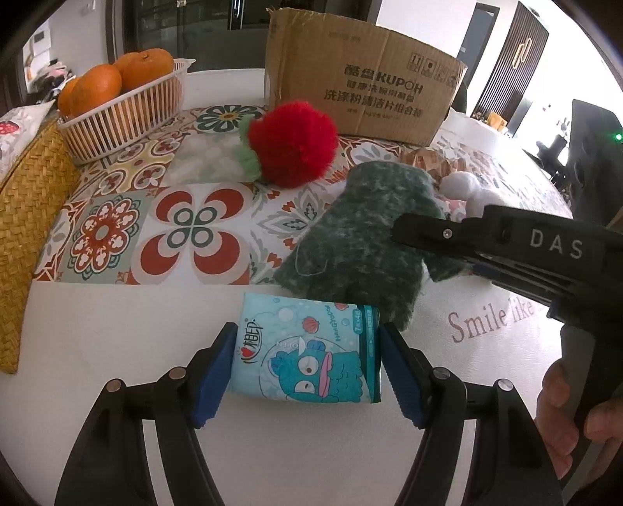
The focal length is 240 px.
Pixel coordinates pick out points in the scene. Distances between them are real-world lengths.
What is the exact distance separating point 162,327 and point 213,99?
36.6cm

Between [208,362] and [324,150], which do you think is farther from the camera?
[324,150]

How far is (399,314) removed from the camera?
127 mm

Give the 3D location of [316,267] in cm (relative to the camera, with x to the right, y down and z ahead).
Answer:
(0.4, 0.1, 13.1)

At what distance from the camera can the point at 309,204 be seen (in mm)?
194

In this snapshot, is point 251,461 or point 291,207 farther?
point 291,207

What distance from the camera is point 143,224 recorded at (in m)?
0.161

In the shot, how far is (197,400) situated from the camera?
62 mm

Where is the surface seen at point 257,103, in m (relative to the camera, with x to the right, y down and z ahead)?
(-0.079, -0.248, 0.301)

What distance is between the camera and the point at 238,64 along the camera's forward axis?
0.431 metres

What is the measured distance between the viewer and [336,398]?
9.6 centimetres

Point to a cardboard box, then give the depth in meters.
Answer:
[358, 78], 0.195 meters

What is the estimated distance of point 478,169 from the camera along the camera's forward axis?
0.316 m

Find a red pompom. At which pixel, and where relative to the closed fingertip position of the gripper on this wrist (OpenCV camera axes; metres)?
[296,144], offset (-0.009, -0.126, 0.035)

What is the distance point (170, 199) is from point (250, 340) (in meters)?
0.151

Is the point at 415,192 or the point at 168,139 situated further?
the point at 168,139

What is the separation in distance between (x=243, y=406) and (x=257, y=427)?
0.046ft

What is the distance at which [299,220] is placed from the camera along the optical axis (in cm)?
18.4

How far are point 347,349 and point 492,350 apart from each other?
145 millimetres

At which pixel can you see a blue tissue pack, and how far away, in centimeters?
(308, 350), 10.4 centimeters
